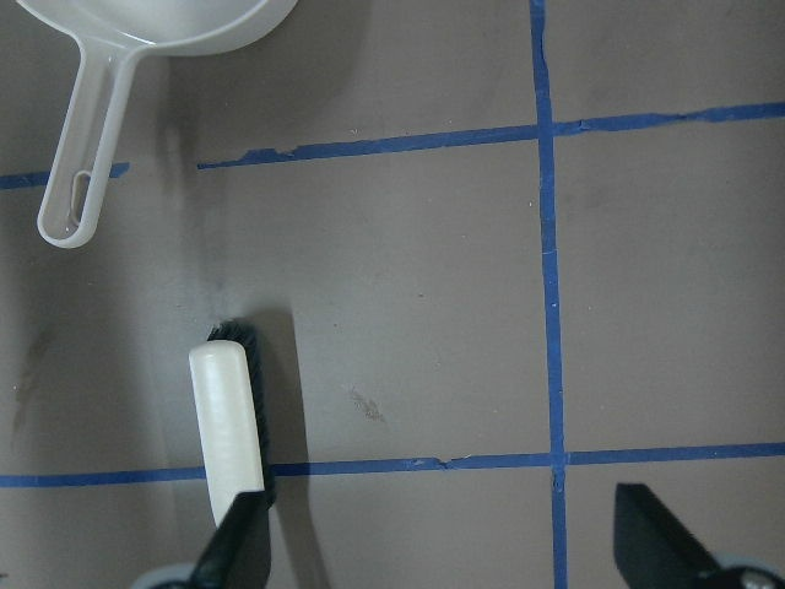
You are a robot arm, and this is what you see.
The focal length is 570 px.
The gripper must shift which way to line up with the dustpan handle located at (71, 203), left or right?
left
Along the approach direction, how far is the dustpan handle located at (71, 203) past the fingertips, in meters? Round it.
~0.20 m
